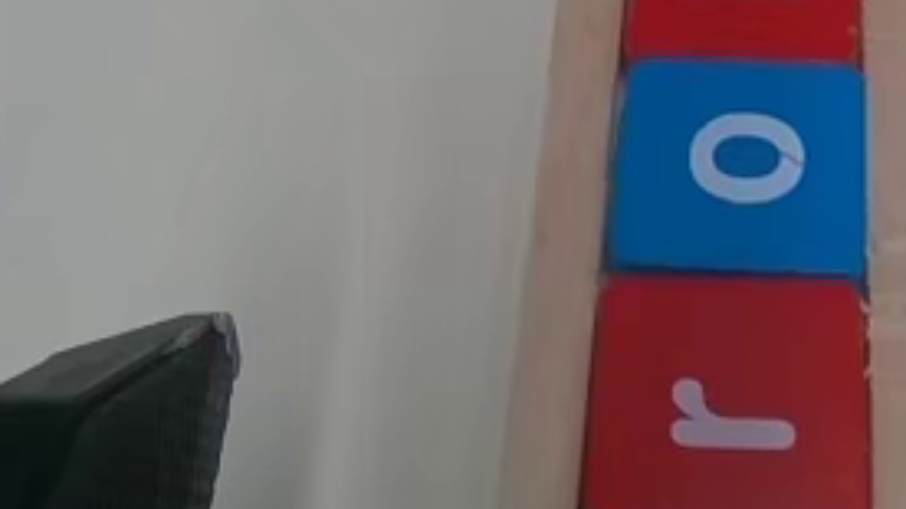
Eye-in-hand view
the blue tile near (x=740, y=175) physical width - 0.031 m.
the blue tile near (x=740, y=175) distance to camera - 0.160 m.
